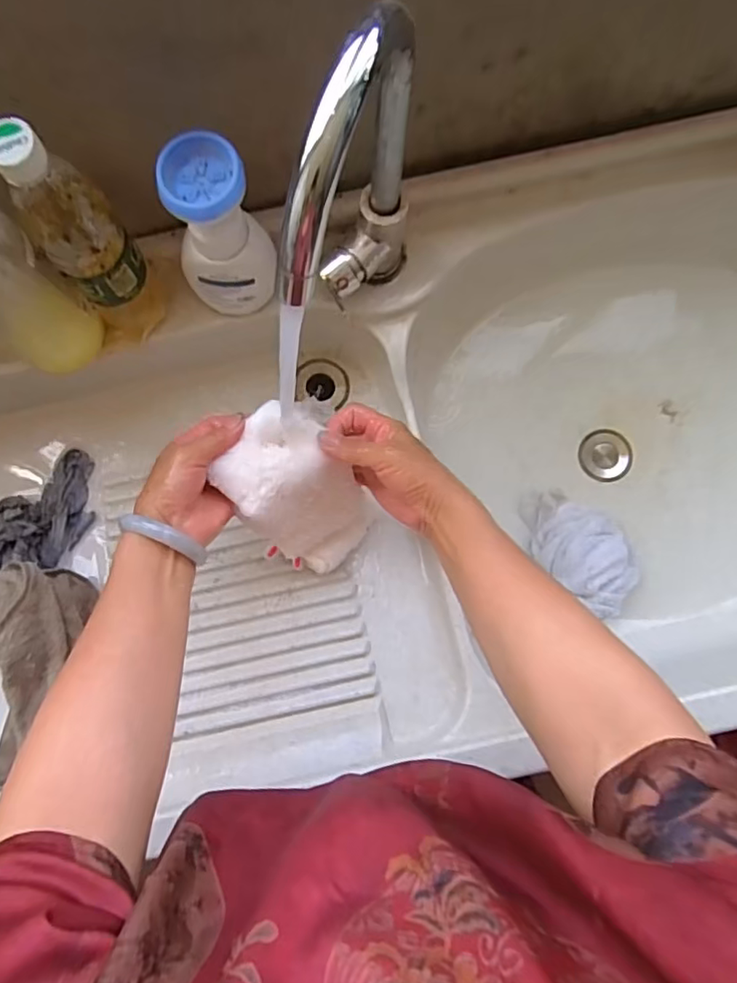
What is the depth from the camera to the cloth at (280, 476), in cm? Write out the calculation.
Opposite edges: (244, 427), (364, 537)
Real size parallel to the image plane ≈ 15.3 cm
Size in pixels = √((364 - 244)² + (537 - 427)²) = 163 px
Focal length ≈ 580 px
Distance = focal length × real size / size in pixels = 580 × 15.3 / 163 = 54.4 cm
